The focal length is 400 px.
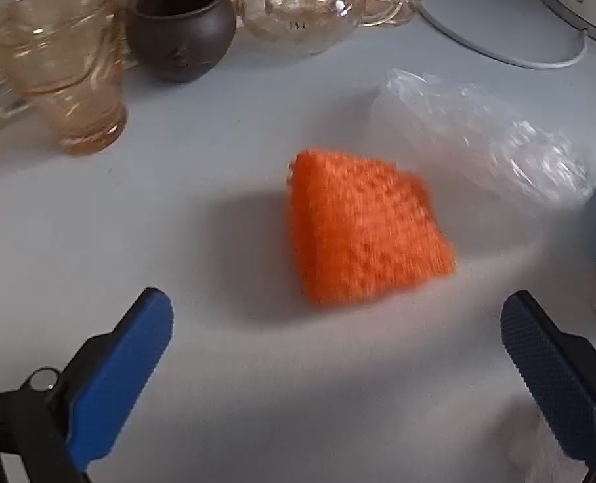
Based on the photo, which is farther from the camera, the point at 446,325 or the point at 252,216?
the point at 252,216

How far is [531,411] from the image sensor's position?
15.5 centimetres

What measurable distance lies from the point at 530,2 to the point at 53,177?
502 millimetres

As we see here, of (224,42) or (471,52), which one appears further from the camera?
(471,52)

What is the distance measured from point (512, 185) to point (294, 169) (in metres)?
0.104

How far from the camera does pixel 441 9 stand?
314 millimetres

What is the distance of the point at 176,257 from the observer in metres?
0.189

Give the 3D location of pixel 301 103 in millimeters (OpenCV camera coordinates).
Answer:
(1, -85, 242)

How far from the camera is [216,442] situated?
0.492 feet

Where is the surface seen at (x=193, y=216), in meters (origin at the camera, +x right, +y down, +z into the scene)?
(-0.053, -0.012, 0.200)

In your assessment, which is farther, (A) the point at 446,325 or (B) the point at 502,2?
(B) the point at 502,2

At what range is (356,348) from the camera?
171mm

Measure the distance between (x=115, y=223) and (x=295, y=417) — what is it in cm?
12.9

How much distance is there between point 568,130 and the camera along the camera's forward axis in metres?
0.247

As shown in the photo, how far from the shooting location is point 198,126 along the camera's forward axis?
22.9cm

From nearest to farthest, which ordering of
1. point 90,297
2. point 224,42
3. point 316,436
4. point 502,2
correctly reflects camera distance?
point 316,436, point 90,297, point 224,42, point 502,2

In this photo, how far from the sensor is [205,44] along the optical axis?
8.66 inches

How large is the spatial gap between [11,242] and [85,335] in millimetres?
76

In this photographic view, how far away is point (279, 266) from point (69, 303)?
106 mm

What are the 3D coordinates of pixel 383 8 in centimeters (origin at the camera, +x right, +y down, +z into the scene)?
(6.6, -18.4, 27.6)

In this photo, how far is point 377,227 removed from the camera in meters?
0.158

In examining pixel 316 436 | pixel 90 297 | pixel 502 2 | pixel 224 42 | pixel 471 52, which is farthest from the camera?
pixel 502 2
